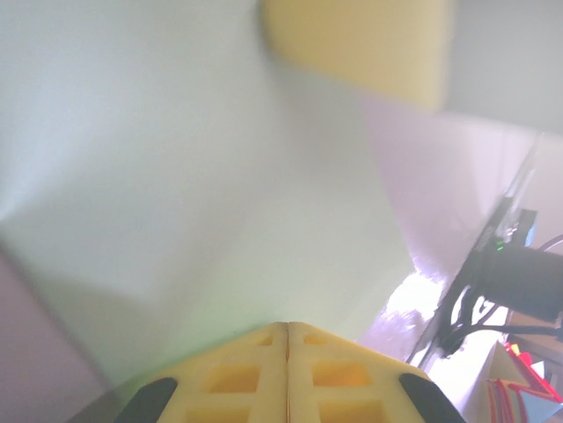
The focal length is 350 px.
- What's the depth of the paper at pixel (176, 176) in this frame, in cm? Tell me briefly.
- Depth: 7.1 cm.
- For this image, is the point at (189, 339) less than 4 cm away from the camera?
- no
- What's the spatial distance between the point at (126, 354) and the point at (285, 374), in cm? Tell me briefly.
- Straight line: 3.3 cm.
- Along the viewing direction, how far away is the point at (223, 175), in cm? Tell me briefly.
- I'd say 8.0 cm.
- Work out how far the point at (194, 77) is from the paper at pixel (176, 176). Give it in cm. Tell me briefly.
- Estimated: 2.0 cm.
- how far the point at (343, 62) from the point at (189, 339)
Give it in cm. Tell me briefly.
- Around 7.1 cm, point to point.
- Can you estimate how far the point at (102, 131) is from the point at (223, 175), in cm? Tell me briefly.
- It comes to 2.8 cm.
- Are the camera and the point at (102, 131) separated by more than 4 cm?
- yes
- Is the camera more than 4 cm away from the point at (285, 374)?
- yes
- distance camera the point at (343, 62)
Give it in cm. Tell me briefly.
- The camera is 6.9 cm from the point at (343, 62).
